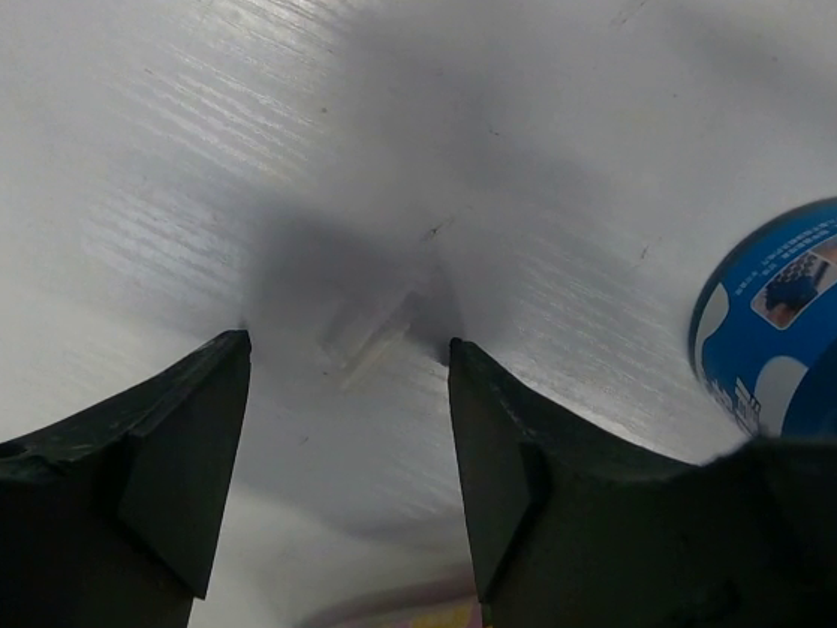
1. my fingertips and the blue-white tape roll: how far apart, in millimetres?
94 millimeters
